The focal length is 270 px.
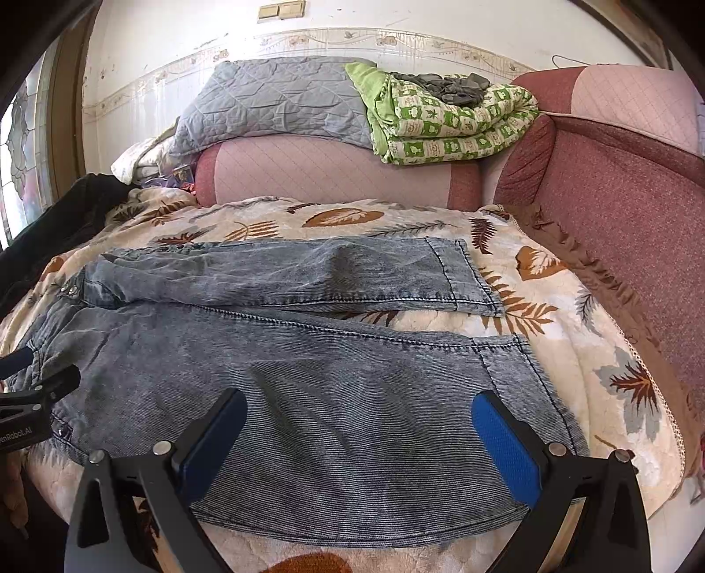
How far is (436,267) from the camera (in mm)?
306

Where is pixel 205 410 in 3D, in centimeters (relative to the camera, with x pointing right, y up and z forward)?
(-10.6, -7.0, 16.0)

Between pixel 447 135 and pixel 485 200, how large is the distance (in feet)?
0.771

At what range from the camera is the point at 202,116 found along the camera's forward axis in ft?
1.622

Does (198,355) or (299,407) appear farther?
(198,355)

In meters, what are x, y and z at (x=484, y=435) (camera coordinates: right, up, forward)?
(0.050, -0.049, 0.090)

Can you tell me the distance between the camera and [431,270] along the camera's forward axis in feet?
0.984

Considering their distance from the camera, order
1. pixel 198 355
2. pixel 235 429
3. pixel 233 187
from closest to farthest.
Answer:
pixel 235 429 → pixel 198 355 → pixel 233 187

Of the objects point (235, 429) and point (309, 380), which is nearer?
point (235, 429)

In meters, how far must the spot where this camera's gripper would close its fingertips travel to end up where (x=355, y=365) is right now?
0.076

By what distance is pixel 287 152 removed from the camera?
1.878 ft

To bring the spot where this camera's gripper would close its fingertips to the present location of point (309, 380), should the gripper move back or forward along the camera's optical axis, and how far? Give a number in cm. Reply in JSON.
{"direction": "forward", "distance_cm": 6.1}

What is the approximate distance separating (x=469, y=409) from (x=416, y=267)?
17.4 cm

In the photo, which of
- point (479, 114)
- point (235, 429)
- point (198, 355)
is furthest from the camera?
point (479, 114)

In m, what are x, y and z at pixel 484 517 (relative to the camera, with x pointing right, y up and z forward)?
(0.072, -0.116, 0.107)

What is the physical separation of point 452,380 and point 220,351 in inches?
7.43

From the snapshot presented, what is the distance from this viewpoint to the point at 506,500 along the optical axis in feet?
0.369

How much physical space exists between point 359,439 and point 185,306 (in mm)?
223

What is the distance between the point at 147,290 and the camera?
241 mm

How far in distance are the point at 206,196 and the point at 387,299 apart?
636 millimetres

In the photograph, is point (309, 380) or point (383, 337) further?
point (383, 337)

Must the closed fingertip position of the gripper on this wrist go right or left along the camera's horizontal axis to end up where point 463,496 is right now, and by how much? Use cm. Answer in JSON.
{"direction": "right", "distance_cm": 6.0}

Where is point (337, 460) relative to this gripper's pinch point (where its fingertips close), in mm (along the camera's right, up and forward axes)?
(-13, -51, 12)

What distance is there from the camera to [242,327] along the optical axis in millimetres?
234

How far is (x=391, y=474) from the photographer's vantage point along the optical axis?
0.134 meters

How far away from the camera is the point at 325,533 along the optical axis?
106 millimetres

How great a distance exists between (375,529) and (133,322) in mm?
290
